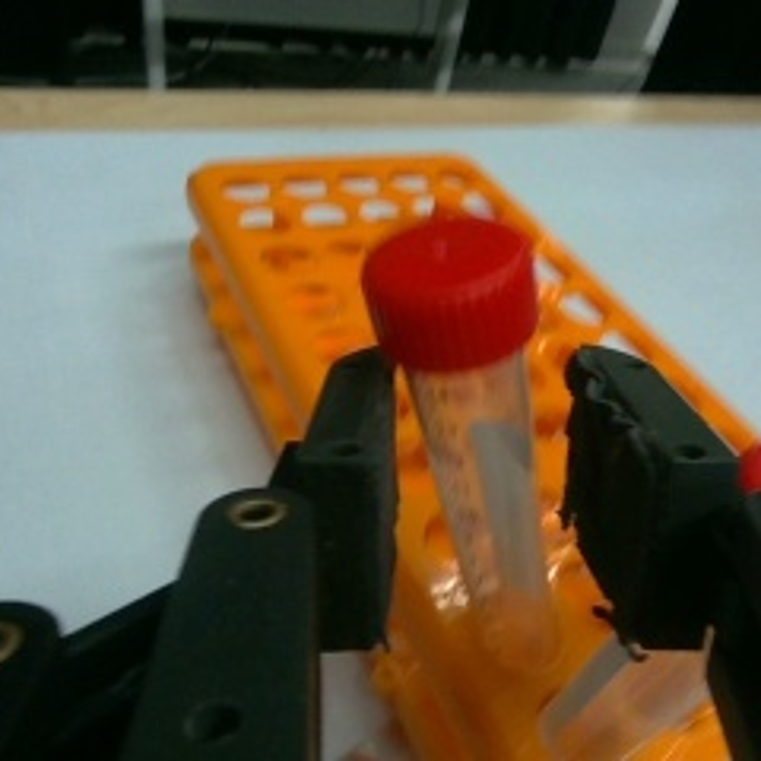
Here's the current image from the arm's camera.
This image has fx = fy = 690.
how wide would u say the red cap at (x=448, y=277) is -> around 0.021 m
